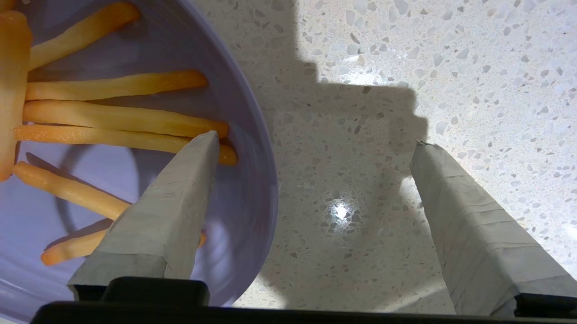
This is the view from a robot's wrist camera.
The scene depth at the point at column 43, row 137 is 5.2 inches.
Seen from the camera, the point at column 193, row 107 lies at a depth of 5.2 inches.
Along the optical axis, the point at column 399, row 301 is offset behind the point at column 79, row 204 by 1.3 inches.
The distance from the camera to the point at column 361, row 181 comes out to 5.8 inches.
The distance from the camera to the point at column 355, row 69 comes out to 4.9 inches.
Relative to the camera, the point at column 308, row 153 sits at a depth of 5.6 inches.
